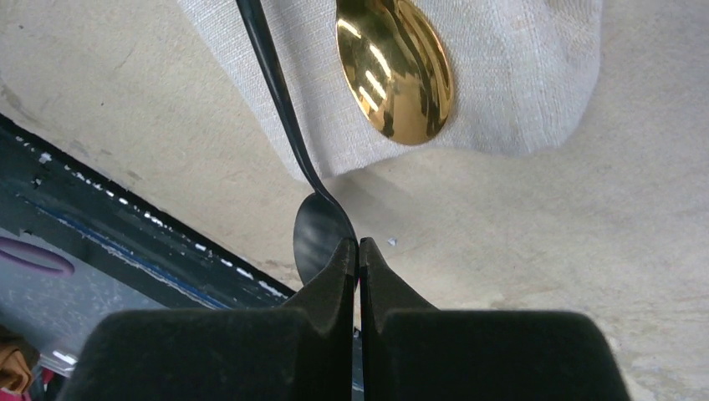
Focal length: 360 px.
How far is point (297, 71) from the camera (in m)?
0.149
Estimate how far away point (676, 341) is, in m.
0.197
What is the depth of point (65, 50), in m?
0.173
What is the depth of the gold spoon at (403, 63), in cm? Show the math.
Real size ~ 3.6 cm
Edge pixels: (347, 81), (443, 52)
Apparent size = sqrt((443 - 347)**2 + (81 - 52)**2) = 100 px
Depth = focal length * real size / apparent size = 360 * 3.6 / 100 = 13.0 cm
